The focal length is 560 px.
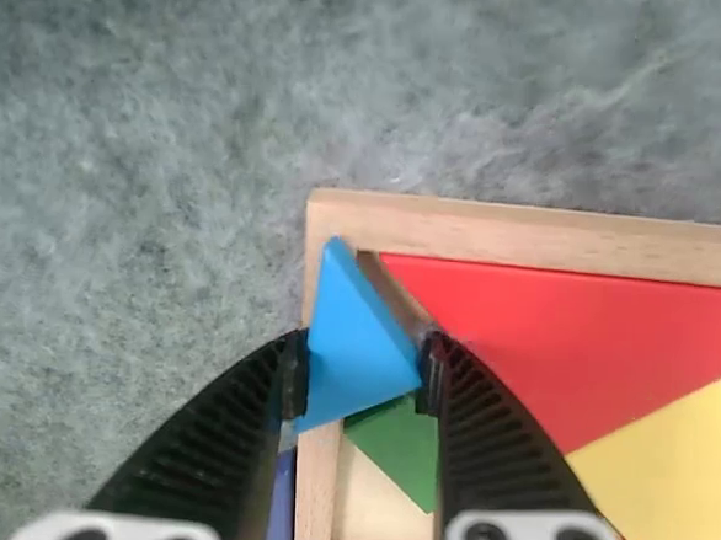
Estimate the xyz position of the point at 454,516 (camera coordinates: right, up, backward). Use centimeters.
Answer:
(1.3, -3.5, -8.1)

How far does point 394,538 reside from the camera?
0.182 metres

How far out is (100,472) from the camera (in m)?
0.166

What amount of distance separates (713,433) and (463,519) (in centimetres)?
10.6

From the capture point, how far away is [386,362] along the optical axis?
13.0cm

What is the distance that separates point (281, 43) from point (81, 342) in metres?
0.089

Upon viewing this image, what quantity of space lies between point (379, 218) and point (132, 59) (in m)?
0.058

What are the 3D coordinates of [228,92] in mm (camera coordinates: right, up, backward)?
(-26, 35, -110)

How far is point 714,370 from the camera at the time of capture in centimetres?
13.9

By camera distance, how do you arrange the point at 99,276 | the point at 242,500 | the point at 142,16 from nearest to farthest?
the point at 242,500 < the point at 142,16 < the point at 99,276

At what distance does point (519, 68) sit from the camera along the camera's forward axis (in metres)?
0.109

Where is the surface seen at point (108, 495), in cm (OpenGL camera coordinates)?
(-3.6, -3.2, -8.1)

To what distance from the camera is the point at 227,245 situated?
12.7 centimetres

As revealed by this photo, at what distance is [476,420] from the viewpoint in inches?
3.95

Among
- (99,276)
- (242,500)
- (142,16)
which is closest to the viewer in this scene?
(242,500)

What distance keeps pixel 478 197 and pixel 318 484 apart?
3.70 inches

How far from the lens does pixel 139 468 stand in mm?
86

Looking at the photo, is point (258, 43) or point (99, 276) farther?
point (99, 276)

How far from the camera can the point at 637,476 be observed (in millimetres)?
158

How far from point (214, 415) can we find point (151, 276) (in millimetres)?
47

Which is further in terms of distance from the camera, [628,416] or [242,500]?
[628,416]

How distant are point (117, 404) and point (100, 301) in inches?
1.28
